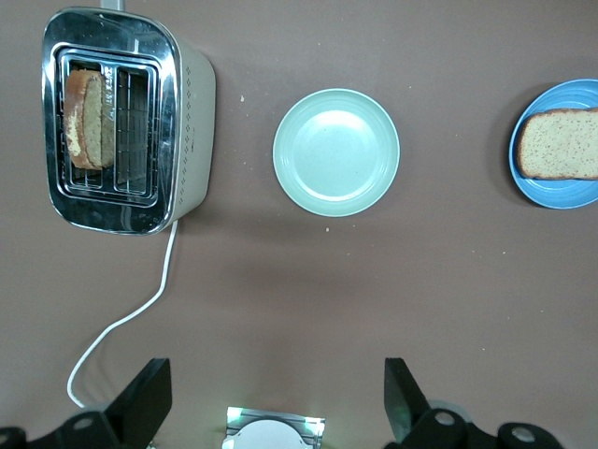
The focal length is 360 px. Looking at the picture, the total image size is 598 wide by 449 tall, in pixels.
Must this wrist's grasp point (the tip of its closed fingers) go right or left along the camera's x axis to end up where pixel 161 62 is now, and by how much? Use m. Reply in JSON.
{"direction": "left", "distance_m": 0.143}

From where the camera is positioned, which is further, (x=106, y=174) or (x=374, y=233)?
(x=374, y=233)

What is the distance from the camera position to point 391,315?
0.667m

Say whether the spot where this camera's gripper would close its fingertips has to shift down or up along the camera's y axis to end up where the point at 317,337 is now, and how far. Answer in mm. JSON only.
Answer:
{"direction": "down", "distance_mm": 142}

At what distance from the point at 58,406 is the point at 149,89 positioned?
696 millimetres

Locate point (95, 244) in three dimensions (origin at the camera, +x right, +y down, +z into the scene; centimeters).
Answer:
(-36.7, 2.8, 63.9)

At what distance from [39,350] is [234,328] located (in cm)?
38.8

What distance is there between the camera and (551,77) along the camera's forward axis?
0.560 metres

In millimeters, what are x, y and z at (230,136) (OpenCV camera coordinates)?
(-117, -151, 589)

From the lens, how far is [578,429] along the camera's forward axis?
72.7 cm

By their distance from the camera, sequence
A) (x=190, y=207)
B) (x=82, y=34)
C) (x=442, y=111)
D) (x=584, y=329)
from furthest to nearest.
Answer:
(x=584, y=329) > (x=442, y=111) > (x=190, y=207) > (x=82, y=34)

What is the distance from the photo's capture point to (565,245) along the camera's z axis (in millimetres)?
629

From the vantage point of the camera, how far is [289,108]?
22.70 inches

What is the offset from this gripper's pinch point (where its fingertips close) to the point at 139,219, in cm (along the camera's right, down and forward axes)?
(-18.7, -7.4, 27.2)

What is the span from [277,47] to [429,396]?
0.694 m

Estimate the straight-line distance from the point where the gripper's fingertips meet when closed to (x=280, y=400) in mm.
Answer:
623

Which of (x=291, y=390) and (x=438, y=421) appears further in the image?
(x=291, y=390)

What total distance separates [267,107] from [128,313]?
0.455 metres

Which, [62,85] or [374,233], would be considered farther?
[374,233]

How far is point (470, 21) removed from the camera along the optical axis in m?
0.541

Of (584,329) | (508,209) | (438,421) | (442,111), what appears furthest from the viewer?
(584,329)

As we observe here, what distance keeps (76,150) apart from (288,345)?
0.483 m

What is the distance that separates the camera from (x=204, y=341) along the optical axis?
687 mm

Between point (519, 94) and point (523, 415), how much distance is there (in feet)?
2.019

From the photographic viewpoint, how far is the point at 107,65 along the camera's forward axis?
391mm

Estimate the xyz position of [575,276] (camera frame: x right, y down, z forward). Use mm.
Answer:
(489, 86, 643)

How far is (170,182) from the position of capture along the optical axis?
42.9 centimetres
